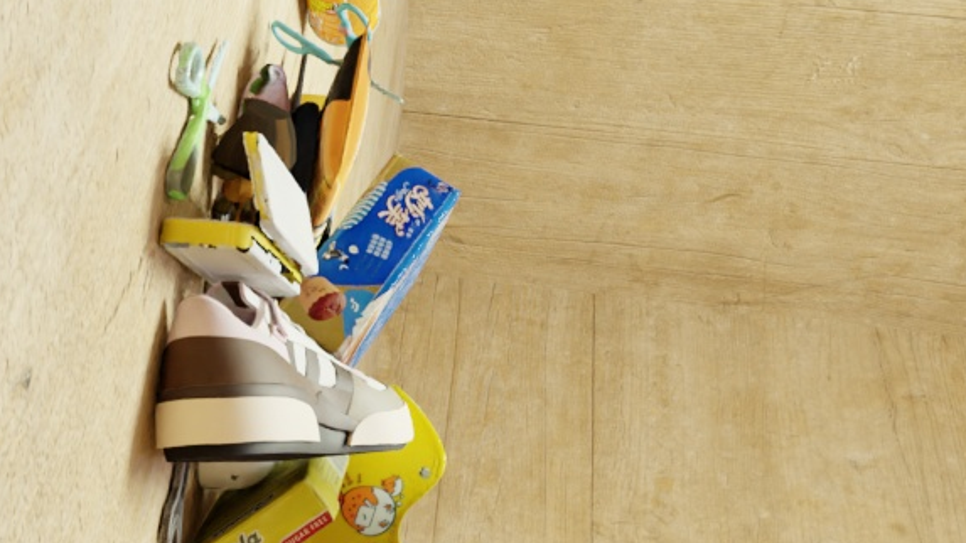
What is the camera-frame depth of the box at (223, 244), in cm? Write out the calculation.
Opposite edges: (270, 143), (168, 254)
Physical size parallel to the image plane ≈ 10.0 cm
Size in pixels = √((270 - 168)² + (254 - 143)²) = 151 px
Focal length ≈ 1550 px
Depth = focal length × physical size / size in pixels = 1550 × 10.0 / 151 = 102.6 cm
